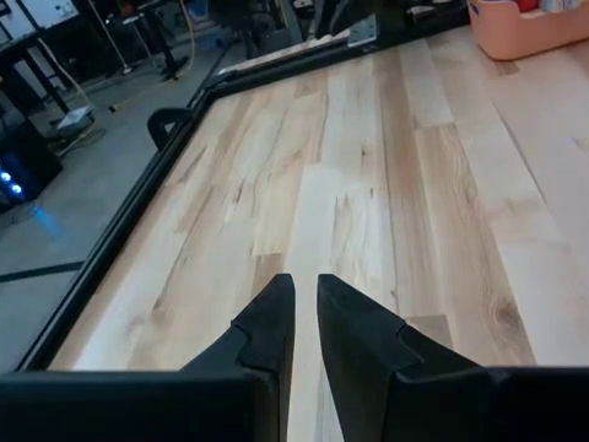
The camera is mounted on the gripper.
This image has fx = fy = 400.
Q: What depth would a depth sensor at the camera report for the point at (356, 410)?
A: 7.4 cm.
Q: Depth to the point at (151, 344), please.
A: 34.6 cm.
Q: Could you estimate how far the point at (3, 63) is from the camera?
A: 370.4 cm.
